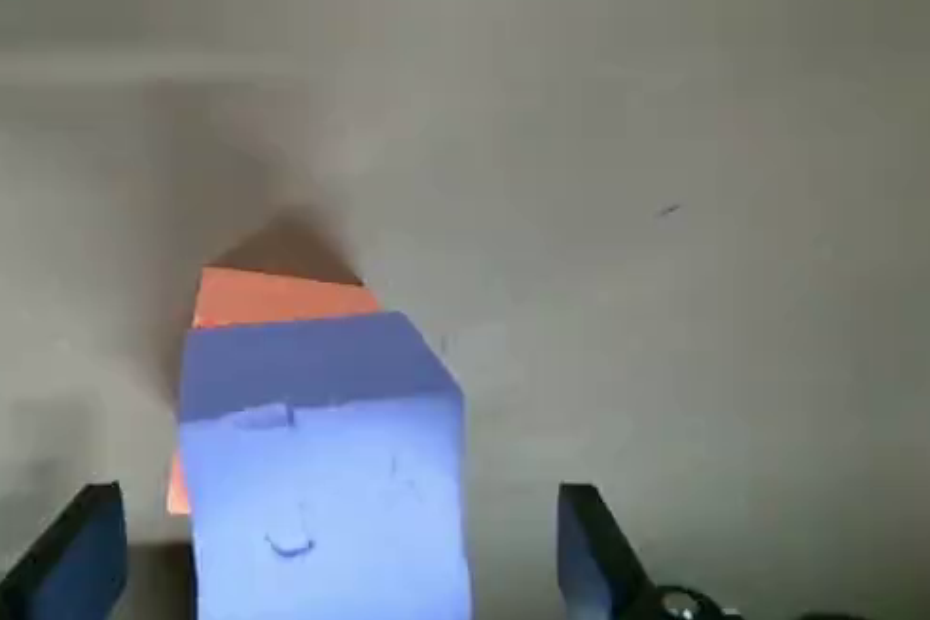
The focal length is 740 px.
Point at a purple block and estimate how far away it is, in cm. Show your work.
Position in the image: (322, 427)
Endpoints: (192, 504), (459, 479)
Size in the image = sqrt((459 - 192)^2 + (504 - 479)^2) = 268 px
Real size: about 5.4 cm
Depth = focal length * real size / size in the image = 740 * 5.4 / 268 = 14.9 cm
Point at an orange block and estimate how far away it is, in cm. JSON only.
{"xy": [235, 296], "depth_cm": 24.8}
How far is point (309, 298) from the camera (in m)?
0.254
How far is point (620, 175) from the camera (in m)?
0.283
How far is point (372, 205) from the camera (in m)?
0.265
